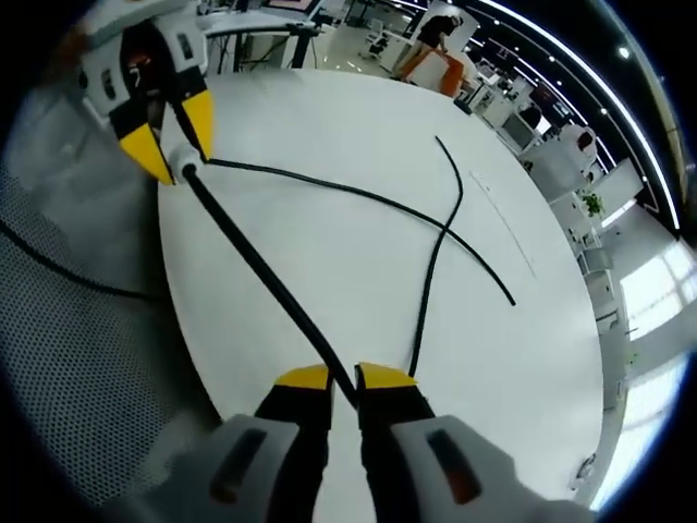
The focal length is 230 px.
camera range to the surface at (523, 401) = 9.6 inches
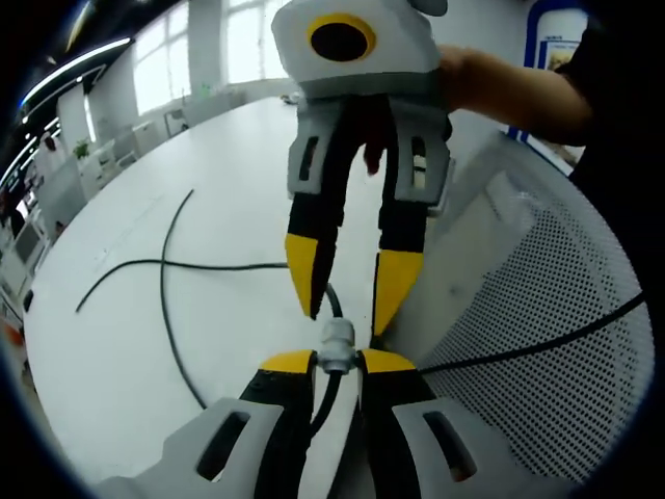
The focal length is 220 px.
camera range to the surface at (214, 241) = 13.2 inches
